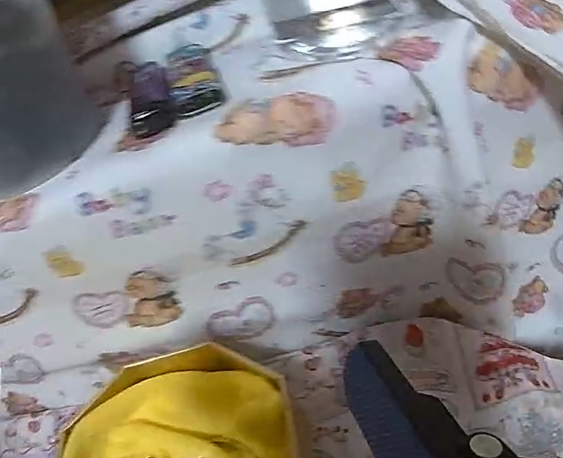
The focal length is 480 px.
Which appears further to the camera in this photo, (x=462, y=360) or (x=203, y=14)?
(x=203, y=14)

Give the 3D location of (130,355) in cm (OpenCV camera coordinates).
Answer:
(-8.0, 7.0, 24.7)

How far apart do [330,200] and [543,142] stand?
0.12 meters

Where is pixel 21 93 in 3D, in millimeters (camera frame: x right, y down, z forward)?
(-113, -61, 183)

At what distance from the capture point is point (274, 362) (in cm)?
26.4

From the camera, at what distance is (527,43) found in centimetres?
18.0

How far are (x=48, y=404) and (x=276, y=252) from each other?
177 millimetres

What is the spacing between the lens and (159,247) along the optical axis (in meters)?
0.21

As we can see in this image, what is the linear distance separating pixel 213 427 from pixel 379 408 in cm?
15.4

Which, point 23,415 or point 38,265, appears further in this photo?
point 23,415

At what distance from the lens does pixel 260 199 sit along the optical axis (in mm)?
206

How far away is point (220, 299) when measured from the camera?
0.782 ft

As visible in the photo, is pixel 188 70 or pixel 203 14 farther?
pixel 203 14

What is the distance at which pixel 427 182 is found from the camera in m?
0.22

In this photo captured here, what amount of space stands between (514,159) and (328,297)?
0.12 m

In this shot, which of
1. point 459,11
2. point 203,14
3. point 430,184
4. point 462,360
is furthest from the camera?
point 203,14

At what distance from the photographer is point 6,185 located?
201 mm

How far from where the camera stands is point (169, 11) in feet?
0.86

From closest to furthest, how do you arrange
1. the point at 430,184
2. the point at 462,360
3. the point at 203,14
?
the point at 430,184, the point at 462,360, the point at 203,14

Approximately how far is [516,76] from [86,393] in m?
0.29

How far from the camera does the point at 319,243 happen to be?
22.8 cm

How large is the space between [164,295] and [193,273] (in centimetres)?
2.0

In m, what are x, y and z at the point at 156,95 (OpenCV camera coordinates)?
(-0.057, -0.063, 0.214)
